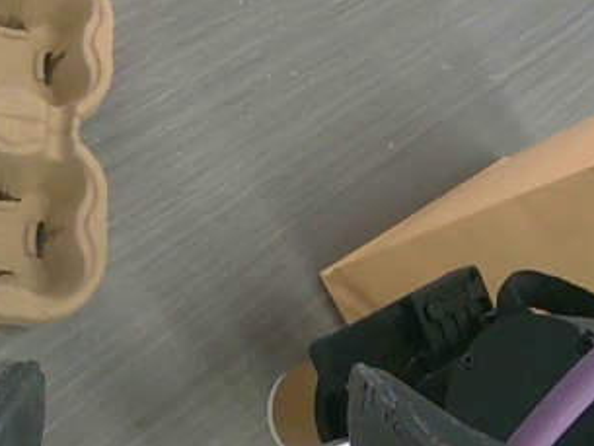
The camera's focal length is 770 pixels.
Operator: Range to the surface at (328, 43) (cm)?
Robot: 58.8cm from the camera.
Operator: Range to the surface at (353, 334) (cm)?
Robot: 31.2cm from the camera.
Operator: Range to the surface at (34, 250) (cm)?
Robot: 41.9cm from the camera.
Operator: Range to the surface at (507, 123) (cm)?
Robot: 66.0cm from the camera.
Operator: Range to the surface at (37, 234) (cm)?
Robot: 42.8cm from the camera.
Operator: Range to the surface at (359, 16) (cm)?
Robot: 61.0cm from the camera.
